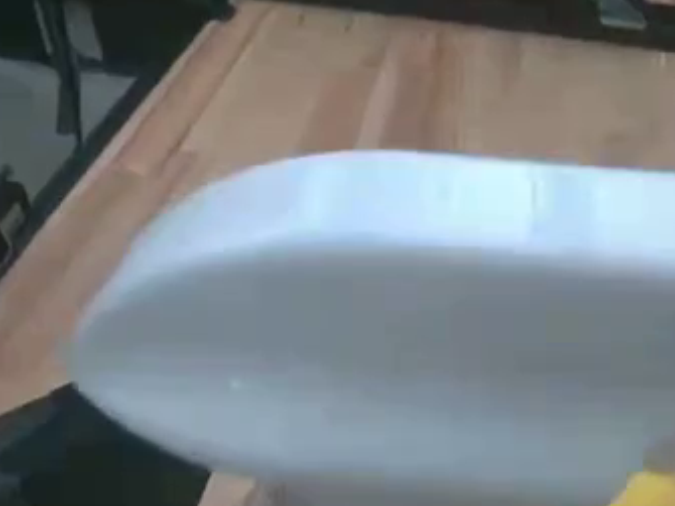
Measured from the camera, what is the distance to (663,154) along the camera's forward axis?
520 mm

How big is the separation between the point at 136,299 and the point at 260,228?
15 millimetres

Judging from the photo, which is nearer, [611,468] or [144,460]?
[611,468]

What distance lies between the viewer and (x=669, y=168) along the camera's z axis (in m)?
0.506

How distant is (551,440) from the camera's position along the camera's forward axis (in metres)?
0.062

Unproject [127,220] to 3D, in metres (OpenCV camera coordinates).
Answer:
(-0.141, -0.023, 0.469)

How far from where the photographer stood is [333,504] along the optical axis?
76mm

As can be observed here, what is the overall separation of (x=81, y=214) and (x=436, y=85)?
322 millimetres

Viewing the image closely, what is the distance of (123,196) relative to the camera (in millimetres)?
487

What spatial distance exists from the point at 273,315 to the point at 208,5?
711 mm

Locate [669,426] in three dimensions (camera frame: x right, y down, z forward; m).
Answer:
(0.032, 0.017, 0.061)

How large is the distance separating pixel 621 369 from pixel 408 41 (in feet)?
2.125

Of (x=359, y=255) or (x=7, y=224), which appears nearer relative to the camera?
(x=359, y=255)

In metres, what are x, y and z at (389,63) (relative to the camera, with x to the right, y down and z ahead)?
(0.052, -0.183, 0.627)

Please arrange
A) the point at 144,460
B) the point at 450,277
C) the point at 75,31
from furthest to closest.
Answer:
the point at 75,31 → the point at 144,460 → the point at 450,277

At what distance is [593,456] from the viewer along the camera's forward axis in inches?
2.45

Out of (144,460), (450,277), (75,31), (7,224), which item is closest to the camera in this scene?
(450,277)

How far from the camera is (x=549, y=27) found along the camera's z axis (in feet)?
2.202

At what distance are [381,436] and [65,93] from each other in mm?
2047

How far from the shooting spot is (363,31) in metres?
0.675

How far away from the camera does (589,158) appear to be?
51.8 cm

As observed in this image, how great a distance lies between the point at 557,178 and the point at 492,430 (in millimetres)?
25
